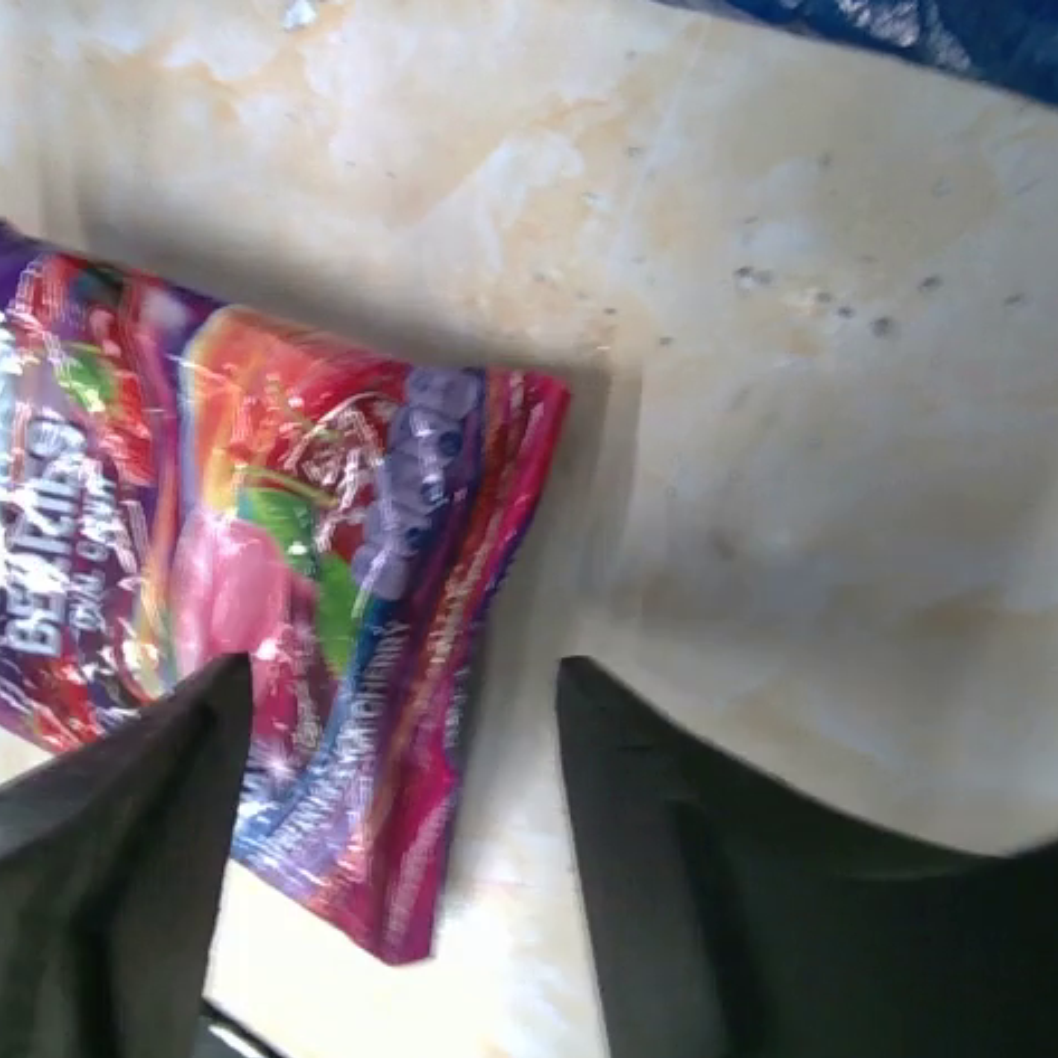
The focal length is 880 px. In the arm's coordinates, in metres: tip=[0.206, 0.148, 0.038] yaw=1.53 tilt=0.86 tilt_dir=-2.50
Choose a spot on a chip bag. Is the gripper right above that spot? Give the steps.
Chip bag: pixel (137, 479)
Where the gripper would land: (426, 652)
Gap right in the image ≈ -0.064 m
Gap up in the image ≈ 0.025 m
Image right, in the arm's axes = (cos(yaw), sin(yaw)) = (cos(1.53), sin(1.53)) = (0.041, 0.999)
Image up, in the arm's axes = (-sin(yaw), cos(yaw)) = (-0.999, 0.041)
Move = gap right × image right + gap up × image up = -0.064 × (0.041, 0.999) + 0.025 × (-0.999, 0.041) = (-0.028, -0.063) m
New position = tip + move = (0.206, 0.148) + (-0.028, -0.063) = (0.178, 0.085) m
Length of the move = √((-0.028)² + (-0.063)²) = 0.069 m
Lined up (within 0.02 m)? 0.069 ≥ 0.02, so no
